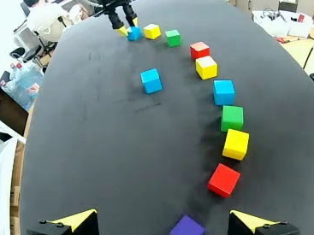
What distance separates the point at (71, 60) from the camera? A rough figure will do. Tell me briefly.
I'd estimate 20 in.

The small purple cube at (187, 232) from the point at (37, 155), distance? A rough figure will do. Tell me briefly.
Around 13 in.

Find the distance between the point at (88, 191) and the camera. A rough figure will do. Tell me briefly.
Depth: 10 in.

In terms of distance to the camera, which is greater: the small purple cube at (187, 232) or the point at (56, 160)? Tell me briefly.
The point at (56, 160).

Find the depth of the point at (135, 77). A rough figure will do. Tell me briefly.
Looks like 15 in.

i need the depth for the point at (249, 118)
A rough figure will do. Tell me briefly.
Its depth is about 11 in.

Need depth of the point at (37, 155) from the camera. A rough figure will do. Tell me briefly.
Roughly 13 in.

